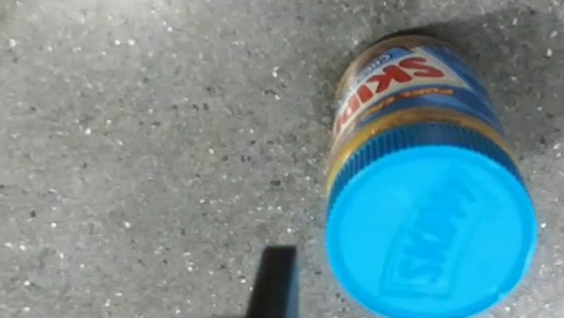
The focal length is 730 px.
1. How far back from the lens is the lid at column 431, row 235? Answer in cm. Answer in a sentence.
The lid at column 431, row 235 appears at a camera distance of 23.7 centimeters.
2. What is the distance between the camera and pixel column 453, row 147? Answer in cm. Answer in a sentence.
Seen from the camera, pixel column 453, row 147 lies at a depth of 22.6 centimeters.
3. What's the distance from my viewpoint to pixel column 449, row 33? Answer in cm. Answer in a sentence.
Seen from the camera, pixel column 449, row 33 lies at a depth of 34.0 centimeters.
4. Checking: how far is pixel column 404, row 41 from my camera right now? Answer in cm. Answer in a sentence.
Looking through the camera, pixel column 404, row 41 is about 32.6 centimeters away.
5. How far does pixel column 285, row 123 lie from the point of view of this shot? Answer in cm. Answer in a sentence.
Pixel column 285, row 123 lies at roughly 36.7 centimeters from the camera.
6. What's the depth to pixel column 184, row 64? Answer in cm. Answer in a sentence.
Pixel column 184, row 64 sits 35.9 centimeters from the camera.
